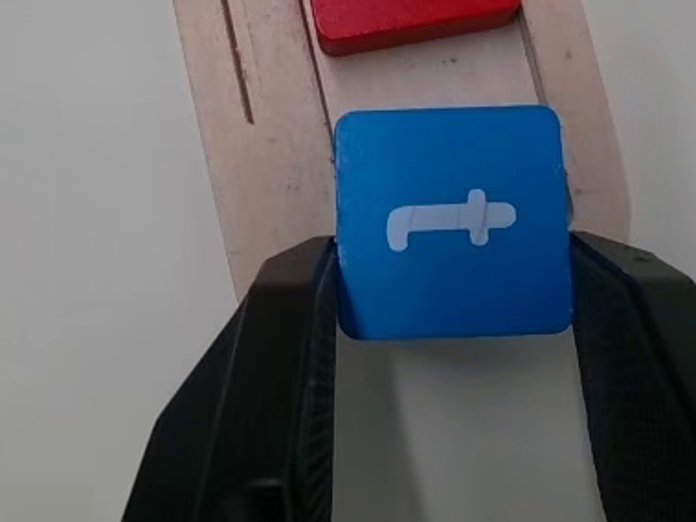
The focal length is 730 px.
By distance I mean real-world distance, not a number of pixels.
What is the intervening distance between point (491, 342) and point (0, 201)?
7.9 cm

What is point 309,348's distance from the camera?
73 mm

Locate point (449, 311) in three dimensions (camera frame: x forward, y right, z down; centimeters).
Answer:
(9.1, 1.3, 0.6)

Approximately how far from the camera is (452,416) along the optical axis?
0.111 m

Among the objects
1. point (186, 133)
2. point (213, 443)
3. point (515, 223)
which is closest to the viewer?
point (213, 443)

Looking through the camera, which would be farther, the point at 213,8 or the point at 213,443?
the point at 213,8

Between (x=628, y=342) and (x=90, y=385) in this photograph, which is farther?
(x=90, y=385)

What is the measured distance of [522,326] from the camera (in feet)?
0.299

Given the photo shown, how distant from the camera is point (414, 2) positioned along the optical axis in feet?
0.343

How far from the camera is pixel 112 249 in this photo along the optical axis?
11.4 cm

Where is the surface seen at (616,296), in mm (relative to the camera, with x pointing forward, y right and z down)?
(80, 30, 4)

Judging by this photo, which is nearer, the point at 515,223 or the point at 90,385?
the point at 515,223

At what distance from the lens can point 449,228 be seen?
0.091 meters

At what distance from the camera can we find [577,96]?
0.364ft

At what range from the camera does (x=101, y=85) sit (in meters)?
0.114

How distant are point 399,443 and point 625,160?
0.188ft

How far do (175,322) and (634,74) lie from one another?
0.275ft

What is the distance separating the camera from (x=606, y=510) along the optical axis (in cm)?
8.6

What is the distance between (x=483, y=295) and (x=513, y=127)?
0.022 metres

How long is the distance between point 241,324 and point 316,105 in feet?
0.150

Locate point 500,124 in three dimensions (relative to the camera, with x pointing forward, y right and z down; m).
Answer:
(0.091, 0.020, -0.018)

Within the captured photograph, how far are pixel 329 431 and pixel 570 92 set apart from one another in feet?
0.211

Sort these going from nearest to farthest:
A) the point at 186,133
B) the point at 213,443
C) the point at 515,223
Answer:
the point at 213,443
the point at 515,223
the point at 186,133
